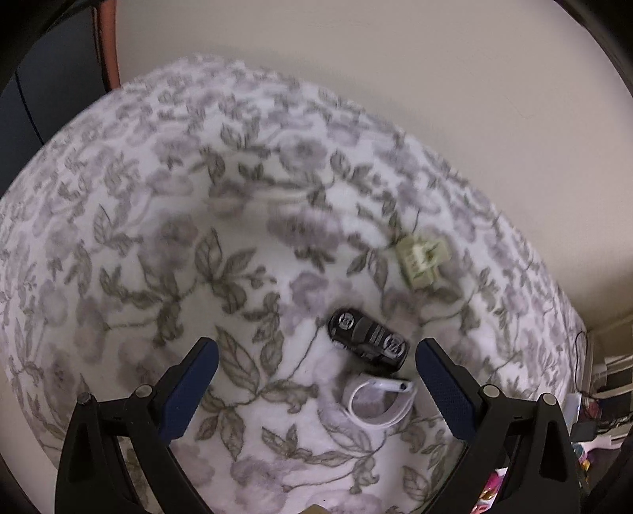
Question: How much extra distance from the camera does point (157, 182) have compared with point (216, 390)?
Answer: 6 cm

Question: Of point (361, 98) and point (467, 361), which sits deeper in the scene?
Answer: point (361, 98)

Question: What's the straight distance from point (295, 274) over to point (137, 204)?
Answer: 19 cm

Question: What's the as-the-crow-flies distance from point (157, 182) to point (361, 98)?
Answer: 37 cm

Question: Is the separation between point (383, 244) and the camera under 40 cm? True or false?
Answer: true

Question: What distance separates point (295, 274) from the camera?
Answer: 21 cm

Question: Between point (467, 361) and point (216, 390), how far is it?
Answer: 25 cm

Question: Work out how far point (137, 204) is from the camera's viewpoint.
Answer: 20 cm

